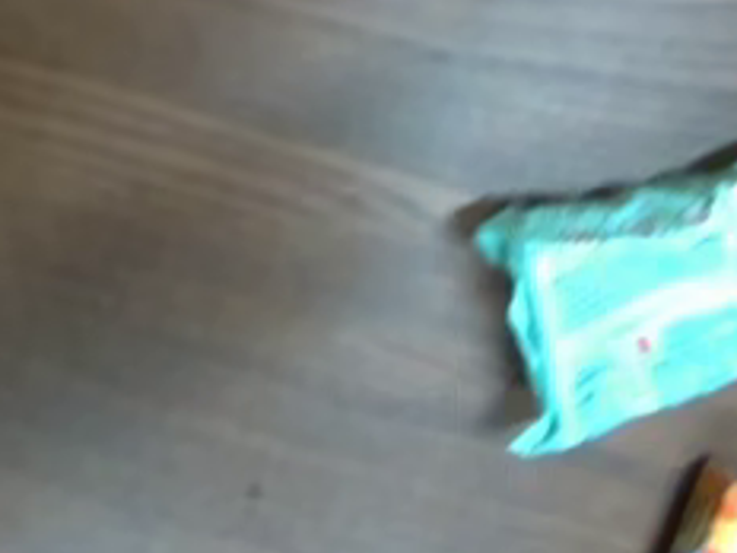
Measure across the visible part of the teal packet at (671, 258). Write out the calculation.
Actual size ≈ 7.0 cm
Endpoints: (652, 181), (705, 393)
Size in the image = √((705 - 652)² + (393 - 181)²) = 219 px
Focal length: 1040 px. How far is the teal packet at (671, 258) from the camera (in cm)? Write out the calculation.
Depth = focal length · actual size / size in the image = 1040 · 7.0 / 219 = 33.2 cm
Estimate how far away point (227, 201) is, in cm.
33.6
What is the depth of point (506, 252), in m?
0.310
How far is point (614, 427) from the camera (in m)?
0.319
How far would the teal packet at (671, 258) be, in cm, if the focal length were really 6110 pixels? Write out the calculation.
Depth = focal length · actual size / size in the image = 6110 · 7.0 / 219 = 195.3 cm
